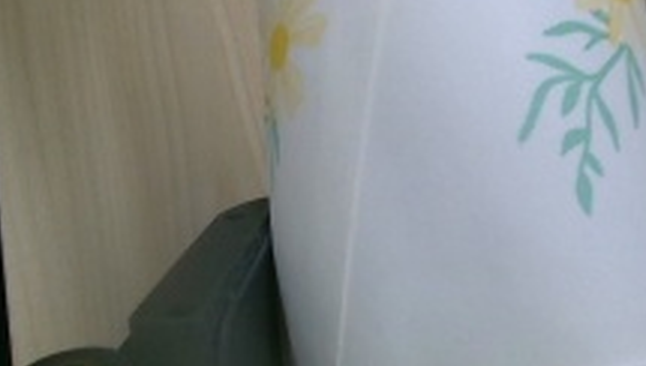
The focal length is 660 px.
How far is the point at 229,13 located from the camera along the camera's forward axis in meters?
0.259

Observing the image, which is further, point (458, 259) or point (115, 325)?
point (115, 325)

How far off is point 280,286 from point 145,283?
0.162m

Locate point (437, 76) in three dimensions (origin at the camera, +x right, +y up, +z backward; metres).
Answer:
(0.011, 0.010, -0.059)

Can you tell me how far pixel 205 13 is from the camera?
10.22 inches

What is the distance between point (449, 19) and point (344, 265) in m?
0.025

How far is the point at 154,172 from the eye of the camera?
0.776ft

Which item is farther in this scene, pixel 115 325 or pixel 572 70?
pixel 115 325

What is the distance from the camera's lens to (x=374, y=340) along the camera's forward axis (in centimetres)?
5.8

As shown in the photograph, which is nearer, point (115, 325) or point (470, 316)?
point (470, 316)

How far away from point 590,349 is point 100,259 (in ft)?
0.645

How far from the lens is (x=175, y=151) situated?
0.239m

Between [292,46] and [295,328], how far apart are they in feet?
0.095

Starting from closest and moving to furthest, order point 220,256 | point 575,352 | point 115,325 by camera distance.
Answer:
point 575,352, point 220,256, point 115,325

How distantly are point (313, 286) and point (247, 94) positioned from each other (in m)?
0.189

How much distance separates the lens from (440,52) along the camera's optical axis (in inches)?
2.36

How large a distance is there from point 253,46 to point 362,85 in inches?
7.76

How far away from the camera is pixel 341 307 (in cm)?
6.1

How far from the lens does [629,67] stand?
6.2 centimetres

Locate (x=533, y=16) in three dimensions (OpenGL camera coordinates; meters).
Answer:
(0.020, 0.016, -0.060)

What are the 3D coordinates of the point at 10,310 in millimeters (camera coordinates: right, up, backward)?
(-96, -40, -221)

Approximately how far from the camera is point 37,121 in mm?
245

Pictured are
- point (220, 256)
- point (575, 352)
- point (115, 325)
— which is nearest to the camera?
point (575, 352)
